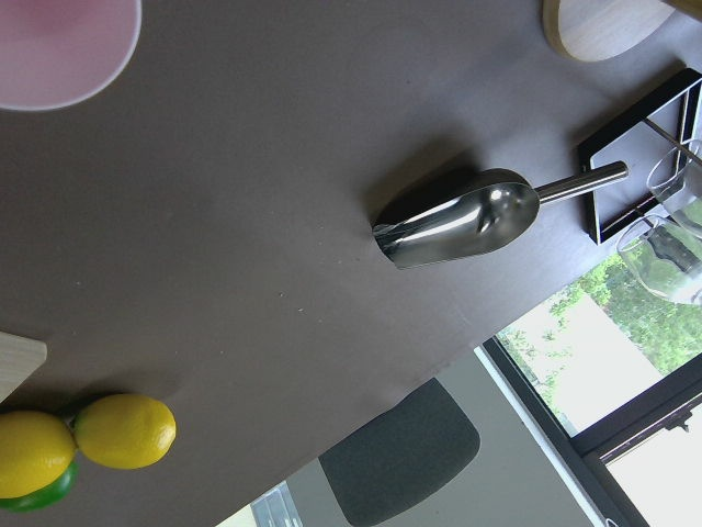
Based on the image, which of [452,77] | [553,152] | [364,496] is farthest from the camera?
[364,496]

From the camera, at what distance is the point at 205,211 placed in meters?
0.361

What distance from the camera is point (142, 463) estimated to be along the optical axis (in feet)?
1.480

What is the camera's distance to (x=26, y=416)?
0.409 metres

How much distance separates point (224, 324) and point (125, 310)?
0.308 feet

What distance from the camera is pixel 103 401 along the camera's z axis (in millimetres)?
446

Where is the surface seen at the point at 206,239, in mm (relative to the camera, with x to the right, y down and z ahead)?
(-110, -17, 382)

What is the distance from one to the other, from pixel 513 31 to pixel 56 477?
50.6 cm

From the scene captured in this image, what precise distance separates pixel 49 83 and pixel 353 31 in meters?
0.185

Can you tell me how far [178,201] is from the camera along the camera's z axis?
34.5cm

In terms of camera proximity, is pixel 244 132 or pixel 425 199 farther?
pixel 425 199

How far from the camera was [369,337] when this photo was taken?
2.020ft

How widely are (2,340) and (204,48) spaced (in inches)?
9.78

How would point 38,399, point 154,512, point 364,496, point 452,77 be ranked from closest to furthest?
point 452,77
point 38,399
point 154,512
point 364,496

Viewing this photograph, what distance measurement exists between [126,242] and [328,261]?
179 millimetres

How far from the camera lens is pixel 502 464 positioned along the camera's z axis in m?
1.747

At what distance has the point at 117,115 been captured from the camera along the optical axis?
0.285 m

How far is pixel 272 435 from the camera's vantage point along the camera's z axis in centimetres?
69.7

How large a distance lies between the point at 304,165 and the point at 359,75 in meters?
0.075

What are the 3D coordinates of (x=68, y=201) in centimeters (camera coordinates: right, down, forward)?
(-17.3, -3.7, 30.9)

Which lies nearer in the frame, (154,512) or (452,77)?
(452,77)

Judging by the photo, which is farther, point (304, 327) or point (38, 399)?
point (304, 327)

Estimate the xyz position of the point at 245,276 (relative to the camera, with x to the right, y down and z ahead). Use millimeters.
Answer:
(-91, 12, 431)
